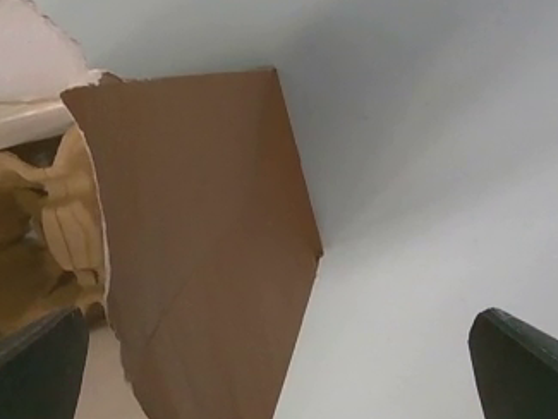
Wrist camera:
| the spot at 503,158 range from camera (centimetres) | 37.1 |
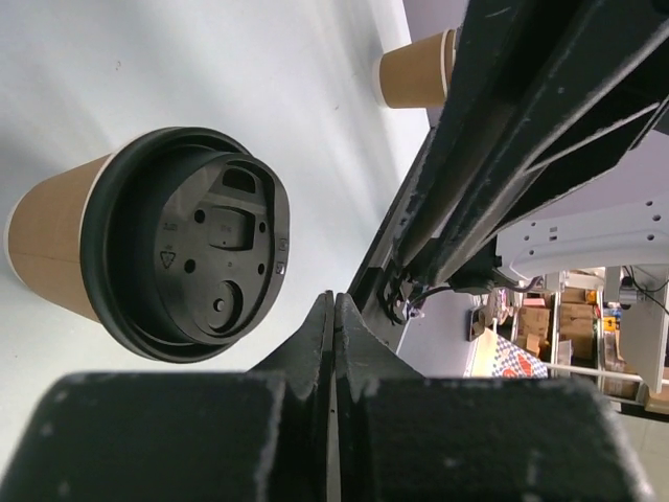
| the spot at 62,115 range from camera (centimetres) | 19.7 |
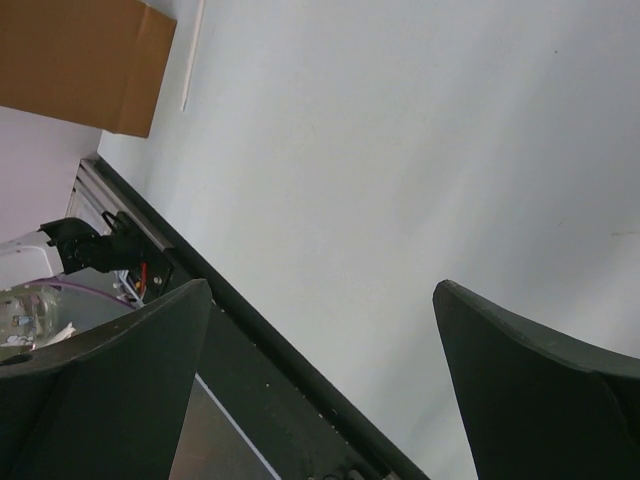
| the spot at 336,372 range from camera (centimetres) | 47.1 |
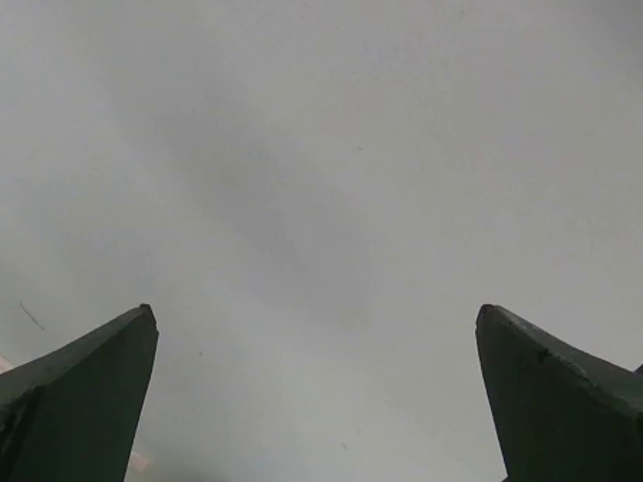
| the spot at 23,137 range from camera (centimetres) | 39.1 |
